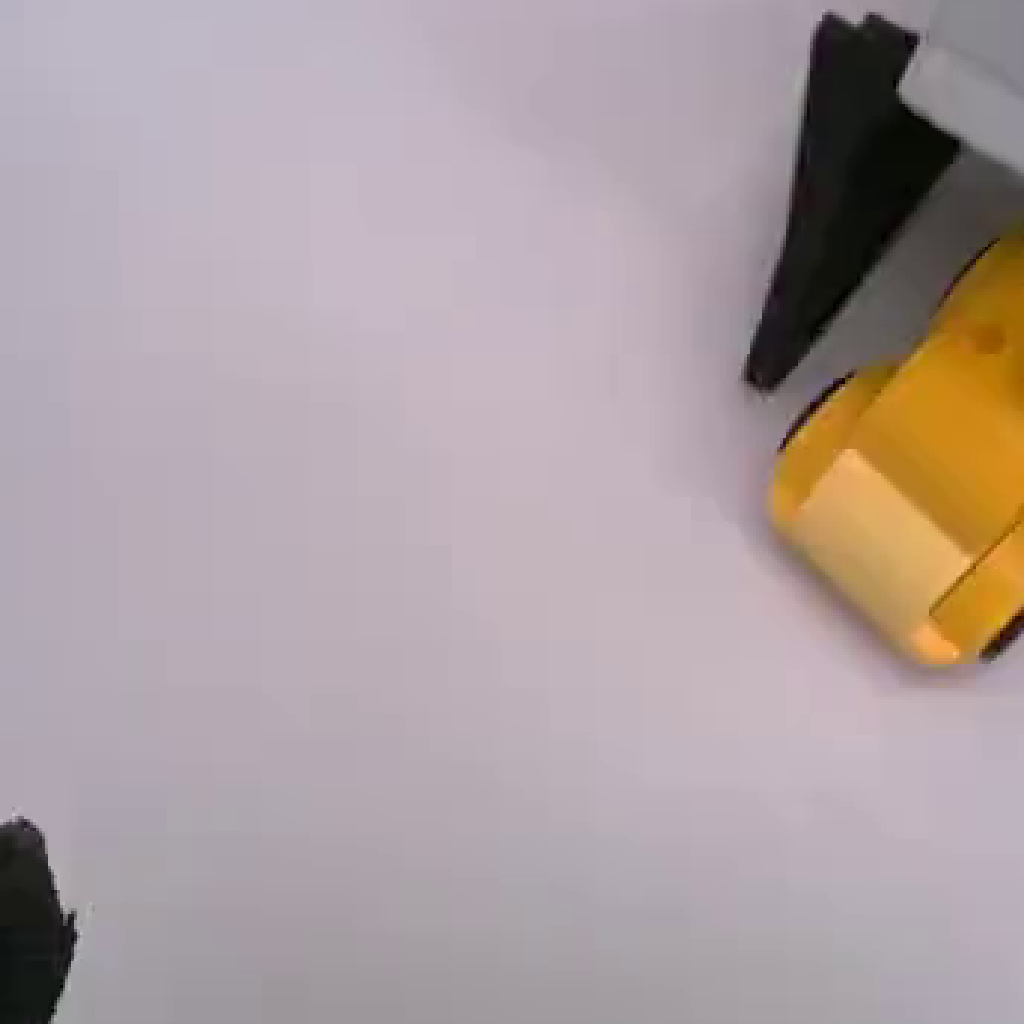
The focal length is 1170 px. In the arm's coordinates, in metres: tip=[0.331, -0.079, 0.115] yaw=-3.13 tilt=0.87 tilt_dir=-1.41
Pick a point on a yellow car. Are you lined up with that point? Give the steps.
Yellow car: pixel (983, 436)
Where the gripper would land, going straight down: (752, 921)
Gap right in the image ≈ 0.049 m
Gap up in the image ≈ 0.079 m
Image right, in the arm's axes = (cos(yaw), sin(yaw)) = (cos(-3.13), sin(-3.13)) = (-1.000, -0.012)
Image up, in the arm's axes = (-sin(yaw), cos(yaw)) = (0.012, -1.000)
Move = gap right × image right + gap up × image up = 0.049 × (-1.000, -0.012) + 0.079 × (0.012, -1.000) = (-0.048, -0.080) m
Goal = tip + move = (0.331, -0.079) + (-0.048, -0.080) = (0.283, -0.159) m
Length of the move = √((-0.048)² + (-0.080)²) = 0.093 m
Lined up (within 0.02 m)? 0.093 ≥ 0.02, so no
